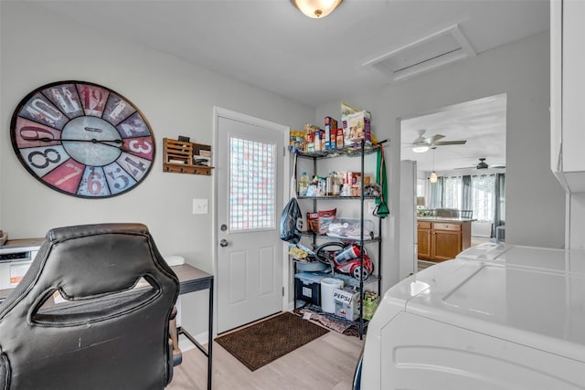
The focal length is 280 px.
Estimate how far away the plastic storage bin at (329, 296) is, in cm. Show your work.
Edge pixels: (333, 278), (326, 313)
Physical span ≈ 36.5 cm
Span in the image = sqrt((333 - 326)^2 + (313 - 278)^2) = 36 px
Distance = focal length * physical span / span in the image = 280 * 36.5 / 36 = 283.9 cm
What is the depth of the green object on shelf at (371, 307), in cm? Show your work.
Edge pixels: (372, 291), (369, 320)
Physical span ≈ 28.1 cm
Span in the image = sqrt((372 - 369)^2 + (320 - 291)^2) = 29 px
Distance = focal length * physical span / span in the image = 280 * 28.1 / 29 = 271.3 cm
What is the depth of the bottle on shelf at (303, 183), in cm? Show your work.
Edge pixels: (303, 170), (303, 196)
Physical span ≈ 28.5 cm
Span in the image = 196 - 170 = 26 px
Distance = focal length * physical span / span in the image = 280 * 28.5 / 26 = 306.9 cm
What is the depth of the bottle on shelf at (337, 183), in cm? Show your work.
Edge pixels: (336, 171), (336, 195)
Physical span ≈ 25.6 cm
Span in the image = 195 - 171 = 24 px
Distance = focal length * physical span / span in the image = 280 * 25.6 / 24 = 298.7 cm
